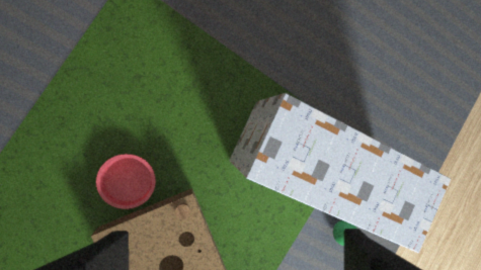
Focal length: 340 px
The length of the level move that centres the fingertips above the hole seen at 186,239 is 111mm.
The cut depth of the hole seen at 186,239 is 10mm.
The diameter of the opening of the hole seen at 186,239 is 21mm.
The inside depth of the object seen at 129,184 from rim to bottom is 15mm.
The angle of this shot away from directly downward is 9 deg.
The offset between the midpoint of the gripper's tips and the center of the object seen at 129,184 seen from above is 107mm.
